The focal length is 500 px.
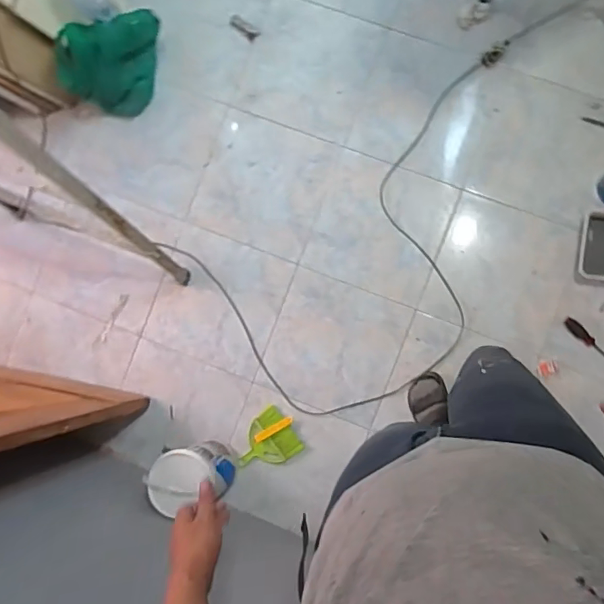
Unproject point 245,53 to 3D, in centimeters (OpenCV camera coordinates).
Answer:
(-16.1, -78.7, 163.8)

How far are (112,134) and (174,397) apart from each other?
33.84 inches

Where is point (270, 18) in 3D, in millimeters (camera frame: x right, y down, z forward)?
(-84, -901, 1636)

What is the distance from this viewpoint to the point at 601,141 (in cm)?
135.3

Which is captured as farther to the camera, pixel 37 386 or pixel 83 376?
pixel 83 376

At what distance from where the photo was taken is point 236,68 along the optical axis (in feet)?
5.39

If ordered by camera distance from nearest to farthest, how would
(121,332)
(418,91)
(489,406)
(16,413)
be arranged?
(489,406)
(16,413)
(418,91)
(121,332)

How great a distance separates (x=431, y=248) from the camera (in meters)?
1.49

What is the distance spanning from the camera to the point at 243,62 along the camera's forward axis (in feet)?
5.38

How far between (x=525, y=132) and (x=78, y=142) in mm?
1399

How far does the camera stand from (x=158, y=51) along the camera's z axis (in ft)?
5.48

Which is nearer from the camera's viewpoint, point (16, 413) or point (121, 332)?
point (16, 413)

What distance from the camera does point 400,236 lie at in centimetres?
151.7

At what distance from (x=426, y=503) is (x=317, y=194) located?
1283mm

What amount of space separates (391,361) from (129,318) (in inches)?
33.43

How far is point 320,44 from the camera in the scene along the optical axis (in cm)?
159.5

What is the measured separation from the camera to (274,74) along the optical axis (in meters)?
1.63

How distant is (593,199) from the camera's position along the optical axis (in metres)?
1.35

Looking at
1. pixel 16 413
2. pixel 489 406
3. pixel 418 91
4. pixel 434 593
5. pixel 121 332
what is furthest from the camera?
pixel 121 332

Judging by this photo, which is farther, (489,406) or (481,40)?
(481,40)

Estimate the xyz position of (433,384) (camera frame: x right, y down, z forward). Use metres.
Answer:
(0.391, 0.240, 1.408)

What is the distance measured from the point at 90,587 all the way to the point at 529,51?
177.3 cm

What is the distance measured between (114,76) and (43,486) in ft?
3.86
